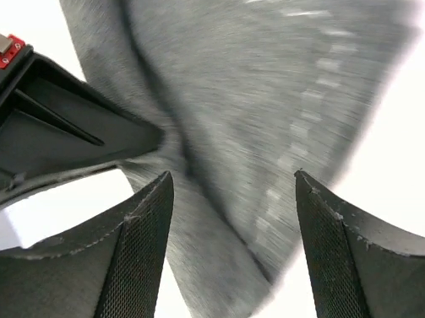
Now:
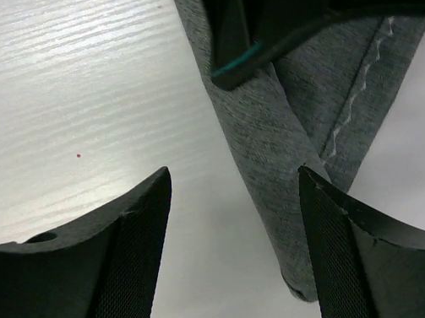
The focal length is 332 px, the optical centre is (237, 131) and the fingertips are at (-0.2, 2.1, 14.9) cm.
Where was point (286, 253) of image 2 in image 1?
[220, 298]
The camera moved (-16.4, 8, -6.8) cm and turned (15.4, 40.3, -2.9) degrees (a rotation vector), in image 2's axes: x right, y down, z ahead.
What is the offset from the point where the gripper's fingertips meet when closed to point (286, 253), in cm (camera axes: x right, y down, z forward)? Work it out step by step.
In image 1: (220, 298)
Lens distortion: small
Corrected for the turn = (220, 298) rotated by (-15.4, -40.3, 2.9) degrees = (-151, 545)
Parallax in x = -151 - 286 = -437 px
Pixels from centre = -151 - 237 = -388 px
Depth = (focal length * move right - pixels from centre * move ahead) / parallax = (332 * (-16.4) - (-388) * (-6.8)) / (-437) = (-5444.8 - 2638.4) / (-437) = -8083.2 / (-437) = 18.5 cm
Right of the camera = (x - centre x) * depth / focal length = (286 - 237) * 18.5 / 332 = 2.7 cm
Down from the camera = (y - centre y) * depth / focal length = (253 - 131) * 18.5 / 332 = 6.8 cm
From the fingertips = (right, down, depth) - fingertips = (2.7, 6.8, 18.5) - (-0.2, 2.1, 14.9) = (2.9, 4.7, 3.6) cm
Is that point where the fingertips would close? no
